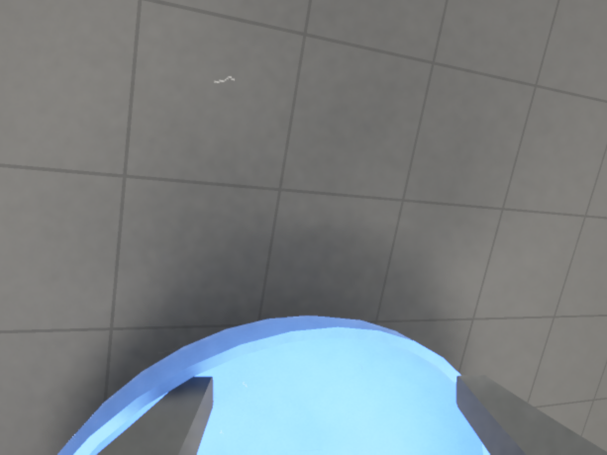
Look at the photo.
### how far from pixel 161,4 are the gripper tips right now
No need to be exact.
11 centimetres

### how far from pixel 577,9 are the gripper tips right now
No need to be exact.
16 centimetres

